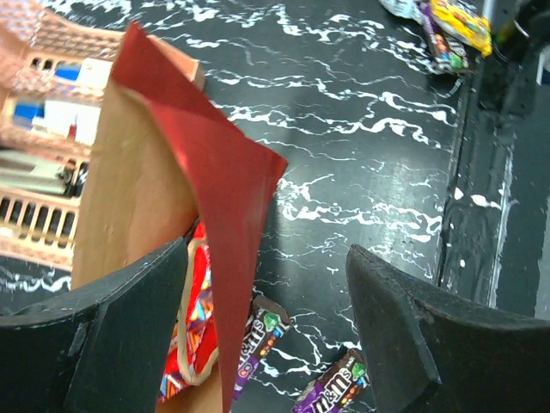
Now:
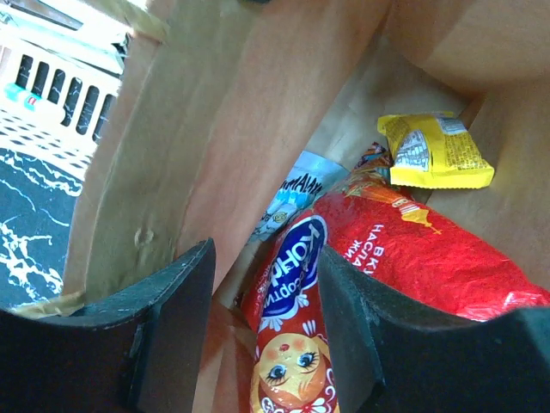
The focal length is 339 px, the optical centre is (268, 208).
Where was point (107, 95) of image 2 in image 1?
[54, 211]
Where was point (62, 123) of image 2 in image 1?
[20, 238]
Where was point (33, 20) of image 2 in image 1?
[0, 171]
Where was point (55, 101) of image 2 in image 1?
[15, 224]
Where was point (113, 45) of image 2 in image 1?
[57, 175]
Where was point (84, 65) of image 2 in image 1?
[36, 194]
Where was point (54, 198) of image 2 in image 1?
[14, 297]
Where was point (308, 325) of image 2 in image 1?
hidden
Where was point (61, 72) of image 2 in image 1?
[19, 202]
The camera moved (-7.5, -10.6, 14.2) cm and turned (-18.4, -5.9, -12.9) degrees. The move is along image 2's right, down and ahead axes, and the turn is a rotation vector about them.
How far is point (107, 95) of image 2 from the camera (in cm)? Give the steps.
Same point in image 1: (54, 211)
Lens distortion: small
Without the rotation = (54, 211) rotated by (18.4, 5.9, 12.9) degrees = (104, 56)
Disparity in y = 56 - 95 = -39 px
Pixels from centre = 56 - 208 = -152 px
Depth = (focal length · move down - pixels from centre · move ahead) / disparity = (339 · (-10.6) - (-152) · 14.2) / (-39) = (-3593.4 - (-2158.4)) / (-39) = -1435 / (-39) = 36.8 cm
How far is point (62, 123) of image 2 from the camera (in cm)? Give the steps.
Same point in image 1: (20, 238)
Lens distortion: small
Without the rotation = (20, 238) rotated by (18.4, 5.9, 12.9) degrees = (71, 78)
Disparity in y = 78 - 123 = -45 px
Pixels from centre = 78 - 208 = -130 px
Depth = (focal length · move down - pixels from centre · move ahead) / disparity = (339 · (-10.6) - (-130) · 14.2) / (-45) = (-3593.4 - (-1846)) / (-45) = -1747.4 / (-45) = 38.8 cm
